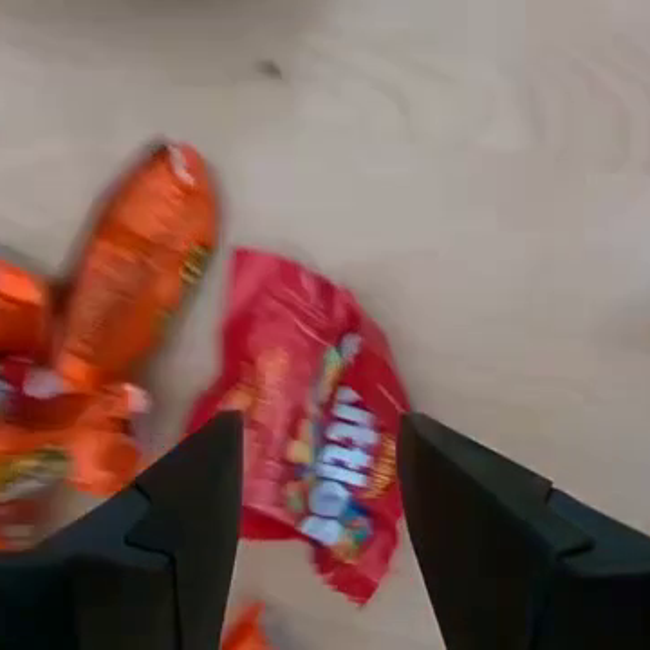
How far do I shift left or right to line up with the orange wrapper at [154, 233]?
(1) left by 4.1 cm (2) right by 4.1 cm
(1) left by 4.1 cm

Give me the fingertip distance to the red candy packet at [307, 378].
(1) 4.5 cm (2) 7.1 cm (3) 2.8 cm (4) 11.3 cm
(1) 4.5 cm

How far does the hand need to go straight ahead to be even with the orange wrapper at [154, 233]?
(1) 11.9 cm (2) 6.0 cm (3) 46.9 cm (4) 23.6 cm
(2) 6.0 cm

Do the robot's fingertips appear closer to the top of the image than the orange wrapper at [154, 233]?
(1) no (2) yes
(1) no

